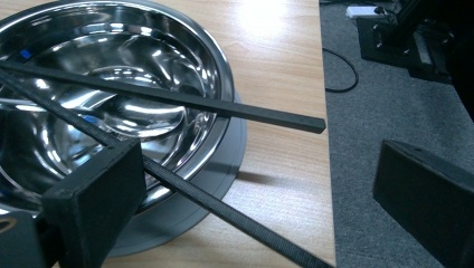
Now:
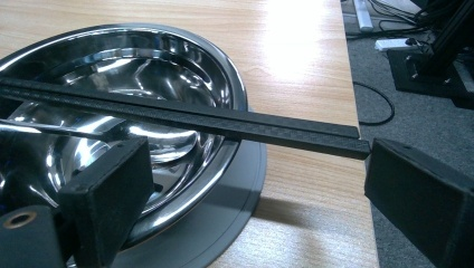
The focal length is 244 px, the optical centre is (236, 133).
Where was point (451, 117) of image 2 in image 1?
[405, 86]
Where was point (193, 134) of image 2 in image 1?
[182, 110]
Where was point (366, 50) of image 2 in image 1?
[337, 17]
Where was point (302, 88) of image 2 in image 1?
[278, 65]
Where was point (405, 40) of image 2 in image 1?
[374, 8]
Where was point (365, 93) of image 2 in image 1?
[333, 60]
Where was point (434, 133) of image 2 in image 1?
[390, 101]
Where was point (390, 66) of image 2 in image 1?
[358, 34]
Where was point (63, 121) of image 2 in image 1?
[51, 96]
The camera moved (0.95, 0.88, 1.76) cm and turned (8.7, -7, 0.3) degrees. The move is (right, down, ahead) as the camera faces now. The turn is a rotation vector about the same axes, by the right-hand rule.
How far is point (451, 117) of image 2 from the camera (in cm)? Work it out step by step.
In image 1: (405, 86)
Lens distortion: small
With the camera's turn undone = (405, 86) rotated by (-8.7, 7, -0.3) degrees = (449, 120)
Disparity in y = 120 - 117 = 3 px, too small to triangulate
Depth: about 101.8 cm
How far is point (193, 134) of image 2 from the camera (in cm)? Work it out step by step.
In image 1: (182, 110)
Lens distortion: small
With the camera's turn undone = (182, 110) rotated by (-8.7, 7, -0.3) degrees = (213, 147)
Disparity in x = 213 - 193 = 20 px
Pixels from centre = 213 - 236 = -23 px
Depth = (focal length * move right - pixels from centre * move ahead) / disparity = (244 * 0.95 - (-23) * 1.76) / 20 = (231.8 - (-40.48)) / 20 = 272.28 / 20 = 13.6 cm
